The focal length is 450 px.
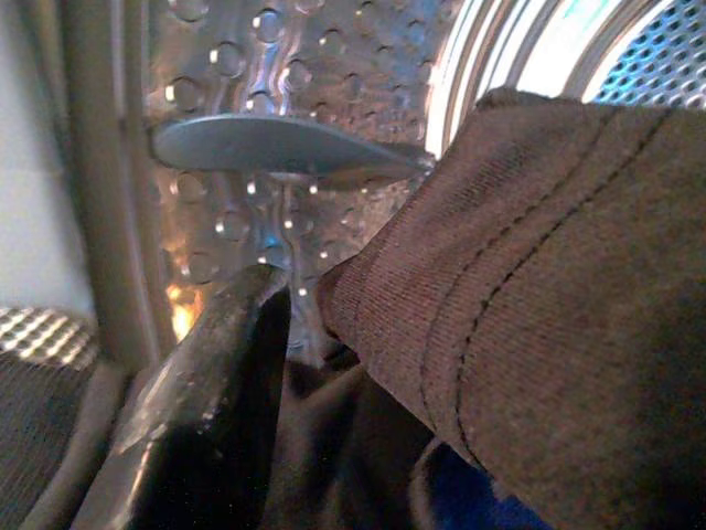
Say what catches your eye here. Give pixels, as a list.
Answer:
- drum paddle [276, 144]

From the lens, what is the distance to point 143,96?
0.253 metres

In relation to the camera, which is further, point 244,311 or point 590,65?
point 590,65

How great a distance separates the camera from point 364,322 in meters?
0.078

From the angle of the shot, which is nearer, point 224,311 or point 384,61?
point 224,311

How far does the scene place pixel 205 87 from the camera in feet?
0.934

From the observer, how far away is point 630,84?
18.08 inches

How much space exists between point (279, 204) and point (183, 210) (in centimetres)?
8.7

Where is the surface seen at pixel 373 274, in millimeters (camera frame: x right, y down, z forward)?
(4, 3, 79)

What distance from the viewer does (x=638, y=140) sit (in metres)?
0.059

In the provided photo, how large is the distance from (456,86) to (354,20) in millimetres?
145

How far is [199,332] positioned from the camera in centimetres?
6.7

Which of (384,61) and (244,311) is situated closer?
(244,311)

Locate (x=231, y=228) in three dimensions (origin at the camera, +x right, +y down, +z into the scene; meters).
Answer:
(-0.085, -0.022, 0.311)

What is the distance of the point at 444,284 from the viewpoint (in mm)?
64

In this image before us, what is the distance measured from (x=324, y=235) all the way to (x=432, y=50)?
0.217 m

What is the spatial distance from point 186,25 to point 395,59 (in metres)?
0.210

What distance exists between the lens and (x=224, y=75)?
292 mm
